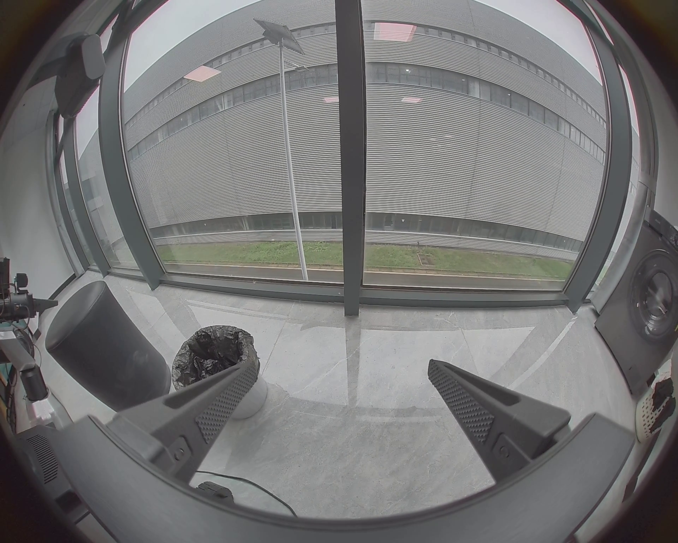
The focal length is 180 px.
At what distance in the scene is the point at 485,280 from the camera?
2.542 ft

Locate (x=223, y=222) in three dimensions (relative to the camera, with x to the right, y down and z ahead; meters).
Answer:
(-0.578, -0.249, 0.801)

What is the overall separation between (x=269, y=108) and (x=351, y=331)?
3.077 feet

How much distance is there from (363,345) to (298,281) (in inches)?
18.25

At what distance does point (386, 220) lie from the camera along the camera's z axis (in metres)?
0.719

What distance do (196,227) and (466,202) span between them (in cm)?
131.6

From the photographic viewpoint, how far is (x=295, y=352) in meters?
0.663

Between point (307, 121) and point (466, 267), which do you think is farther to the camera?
point (466, 267)

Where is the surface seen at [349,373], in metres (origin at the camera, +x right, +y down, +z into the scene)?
(0.035, 0.352, 0.588)

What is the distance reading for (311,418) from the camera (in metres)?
0.464

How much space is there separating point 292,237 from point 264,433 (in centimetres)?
74.9

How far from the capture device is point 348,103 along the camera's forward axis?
37.9cm

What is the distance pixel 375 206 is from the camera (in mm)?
691

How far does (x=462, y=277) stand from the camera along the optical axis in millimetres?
794

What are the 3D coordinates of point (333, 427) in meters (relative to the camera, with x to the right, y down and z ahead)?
(-0.016, 0.456, 0.441)

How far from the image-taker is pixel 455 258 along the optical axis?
75.9cm

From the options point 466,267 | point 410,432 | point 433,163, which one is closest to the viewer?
point 410,432

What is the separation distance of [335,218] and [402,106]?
0.485 m

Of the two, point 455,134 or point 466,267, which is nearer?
point 455,134

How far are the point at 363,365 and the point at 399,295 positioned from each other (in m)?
0.362

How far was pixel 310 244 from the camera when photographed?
0.814 m

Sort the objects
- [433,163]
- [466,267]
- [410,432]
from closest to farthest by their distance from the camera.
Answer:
[410,432] → [433,163] → [466,267]

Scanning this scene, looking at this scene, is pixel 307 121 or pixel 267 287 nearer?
pixel 307 121
